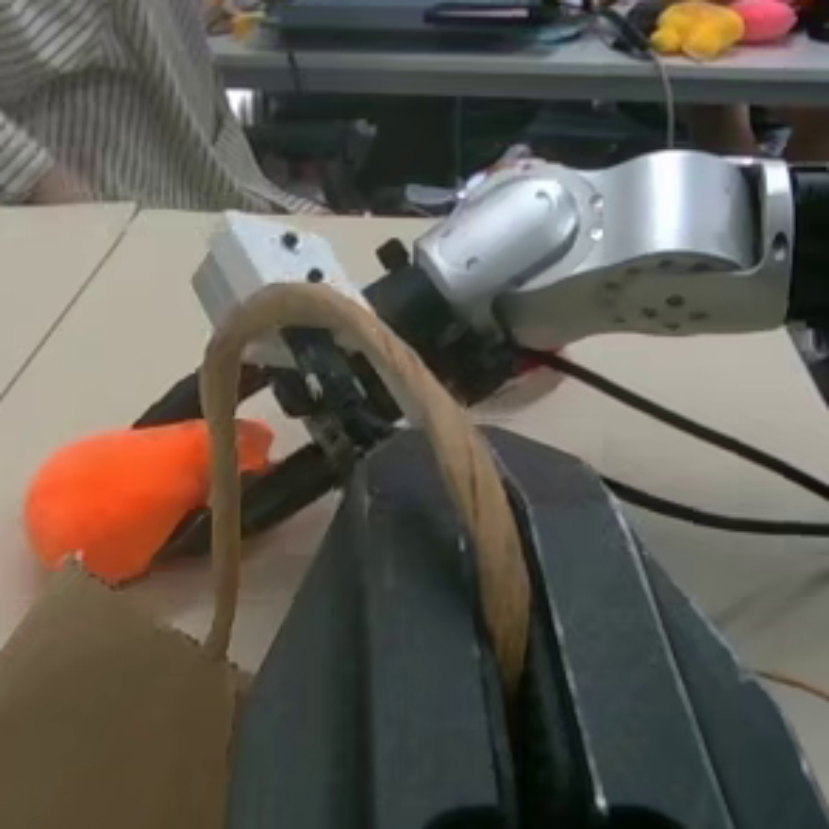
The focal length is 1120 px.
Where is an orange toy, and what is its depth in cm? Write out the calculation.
Position in the image: (114, 493)
Endpoints: (109, 434), (128, 578)
Size in pixels = √((128 − 109)² + (578 − 434)²) = 145 px
Actual size ≈ 5.6 cm
Depth = focal length × actual size ÷ size in pixels = 1120 × 5.6 ÷ 145 = 43.3 cm
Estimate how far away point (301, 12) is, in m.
1.185
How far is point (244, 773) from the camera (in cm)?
6.1
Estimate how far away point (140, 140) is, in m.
1.048
